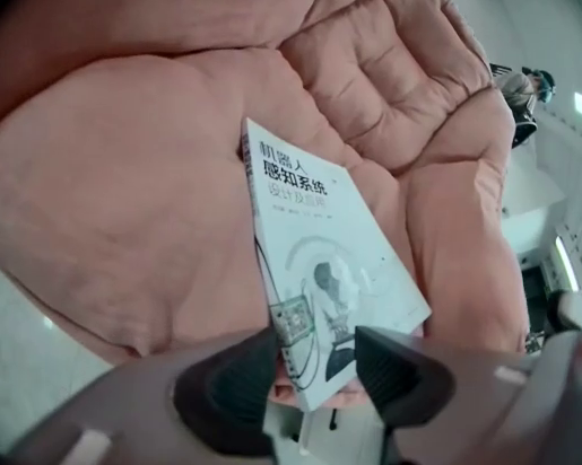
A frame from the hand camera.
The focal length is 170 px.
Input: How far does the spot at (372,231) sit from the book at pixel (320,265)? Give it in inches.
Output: 4.4
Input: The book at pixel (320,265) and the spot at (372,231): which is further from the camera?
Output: spot at (372,231)
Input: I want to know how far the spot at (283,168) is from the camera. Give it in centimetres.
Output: 17.0
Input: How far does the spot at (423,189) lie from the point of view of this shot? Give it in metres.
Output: 0.263
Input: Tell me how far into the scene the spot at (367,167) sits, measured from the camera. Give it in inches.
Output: 11.3
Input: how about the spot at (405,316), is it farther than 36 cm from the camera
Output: No.
